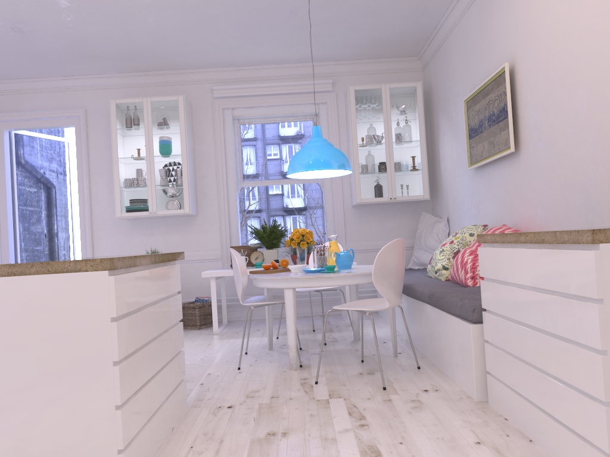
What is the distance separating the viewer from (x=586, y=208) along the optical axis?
114 inches

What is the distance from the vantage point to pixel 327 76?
6.21 m

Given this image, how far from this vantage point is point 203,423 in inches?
102

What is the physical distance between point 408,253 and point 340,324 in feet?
4.53

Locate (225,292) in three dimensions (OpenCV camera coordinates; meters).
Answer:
(-0.87, 0.70, 5.80)

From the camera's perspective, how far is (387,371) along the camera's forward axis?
3.37 m

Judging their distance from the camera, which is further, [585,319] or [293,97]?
[293,97]

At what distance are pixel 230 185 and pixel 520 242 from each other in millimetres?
4463

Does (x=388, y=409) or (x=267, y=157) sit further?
(x=267, y=157)

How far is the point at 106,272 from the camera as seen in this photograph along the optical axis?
73.9 inches

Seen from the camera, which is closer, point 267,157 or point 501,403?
point 501,403

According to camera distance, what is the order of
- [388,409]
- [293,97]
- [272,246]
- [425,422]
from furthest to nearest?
1. [293,97]
2. [272,246]
3. [388,409]
4. [425,422]

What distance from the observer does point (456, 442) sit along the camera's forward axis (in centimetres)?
216

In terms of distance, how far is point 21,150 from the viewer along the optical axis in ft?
21.3

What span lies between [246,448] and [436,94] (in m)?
4.56

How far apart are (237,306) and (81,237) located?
199 cm

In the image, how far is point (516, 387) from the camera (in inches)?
88.7

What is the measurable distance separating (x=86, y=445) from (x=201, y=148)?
4.66 meters

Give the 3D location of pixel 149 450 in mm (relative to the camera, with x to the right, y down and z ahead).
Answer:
(-637, 911, 2170)

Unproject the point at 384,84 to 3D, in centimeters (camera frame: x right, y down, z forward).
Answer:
(88, -158, 581)

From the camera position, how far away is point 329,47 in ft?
18.7

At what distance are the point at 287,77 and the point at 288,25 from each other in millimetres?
1148

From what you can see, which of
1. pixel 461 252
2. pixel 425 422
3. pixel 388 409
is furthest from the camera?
pixel 461 252
